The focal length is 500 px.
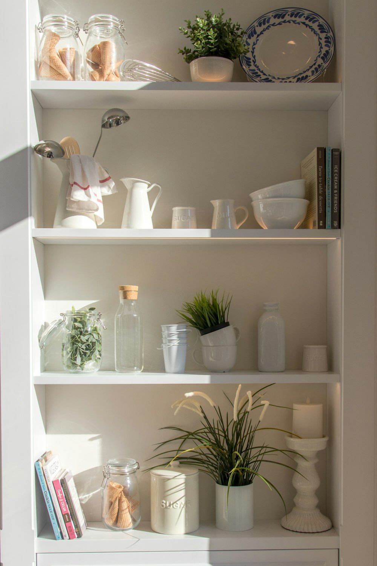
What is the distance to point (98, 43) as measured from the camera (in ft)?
4.81

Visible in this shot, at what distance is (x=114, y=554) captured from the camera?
4.59 ft

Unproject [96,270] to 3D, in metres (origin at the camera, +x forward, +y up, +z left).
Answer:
(1.60, 0.04, 0.30)

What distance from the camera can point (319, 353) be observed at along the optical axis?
1.50 metres

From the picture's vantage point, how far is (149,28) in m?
1.60

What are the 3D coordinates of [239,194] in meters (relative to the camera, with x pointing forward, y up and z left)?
(1.62, 0.29, -0.16)

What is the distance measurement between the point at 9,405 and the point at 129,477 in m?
0.40

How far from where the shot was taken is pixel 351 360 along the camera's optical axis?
144 cm

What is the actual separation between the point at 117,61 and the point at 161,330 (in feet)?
2.67

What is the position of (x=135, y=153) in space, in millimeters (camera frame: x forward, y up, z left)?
(1613, 419, 171)

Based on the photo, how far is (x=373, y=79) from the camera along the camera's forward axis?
4.69ft

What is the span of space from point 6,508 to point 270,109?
1.43 metres

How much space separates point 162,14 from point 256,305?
98 centimetres

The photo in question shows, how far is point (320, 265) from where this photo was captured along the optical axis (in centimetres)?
161

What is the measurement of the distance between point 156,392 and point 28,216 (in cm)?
67

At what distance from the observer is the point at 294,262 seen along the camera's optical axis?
1.61 m

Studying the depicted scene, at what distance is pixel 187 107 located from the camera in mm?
1589

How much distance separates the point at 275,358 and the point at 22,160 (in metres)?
0.94
